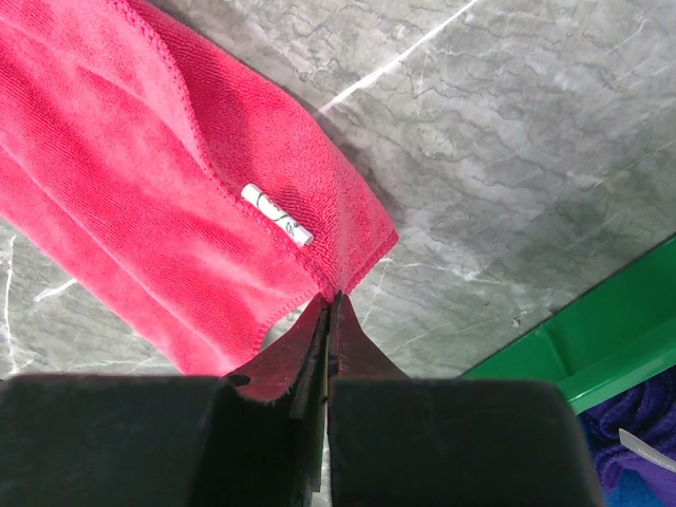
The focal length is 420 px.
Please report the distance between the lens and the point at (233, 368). 25.0 cm
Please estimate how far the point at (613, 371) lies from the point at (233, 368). 19.6 cm
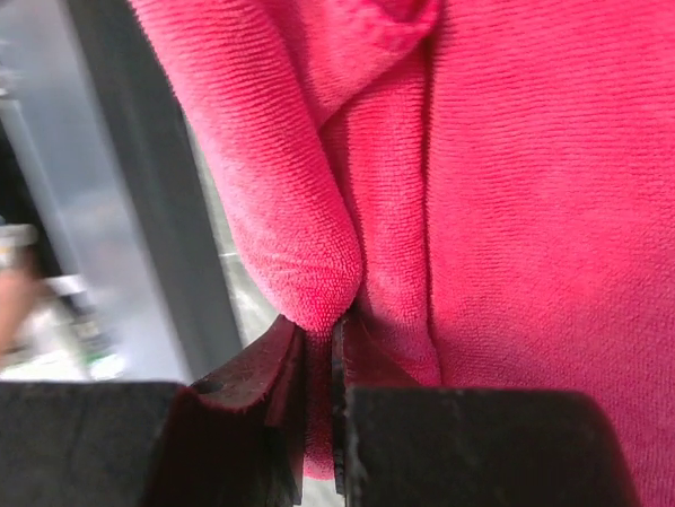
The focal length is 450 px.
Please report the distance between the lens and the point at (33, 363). 83.1 cm
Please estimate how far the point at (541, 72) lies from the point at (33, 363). 99.5 cm
